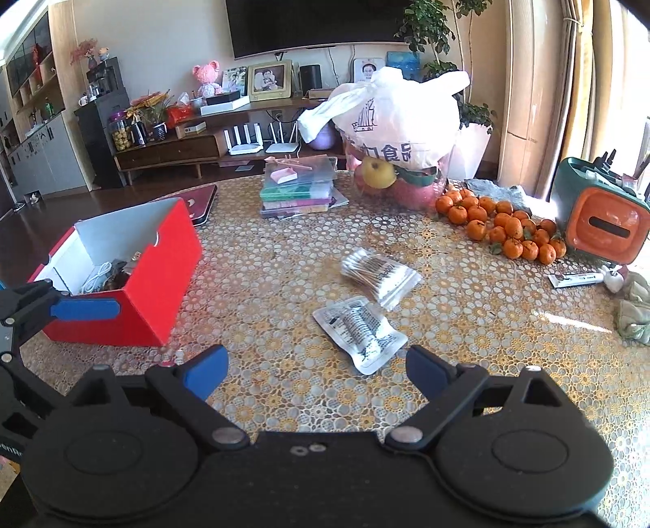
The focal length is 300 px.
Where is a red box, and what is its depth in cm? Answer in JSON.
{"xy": [142, 276], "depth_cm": 32.3}
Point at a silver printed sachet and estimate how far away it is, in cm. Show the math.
Pixel: (360, 332)
Edge pixels: (338, 347), (382, 310)
Span in the image = √((382 - 338)² + (347 - 310)²) = 57 px
Real span ≈ 6.5 cm
Distance = focal length × real span / span in the image = 300 × 6.5 / 57 = 34.2 cm
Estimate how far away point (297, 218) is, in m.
0.554
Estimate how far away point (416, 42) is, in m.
1.165
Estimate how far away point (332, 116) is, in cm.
42.3
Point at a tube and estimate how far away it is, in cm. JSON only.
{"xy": [574, 279], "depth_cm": 35.2}
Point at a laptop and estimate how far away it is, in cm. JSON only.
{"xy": [201, 203], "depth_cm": 61.2}
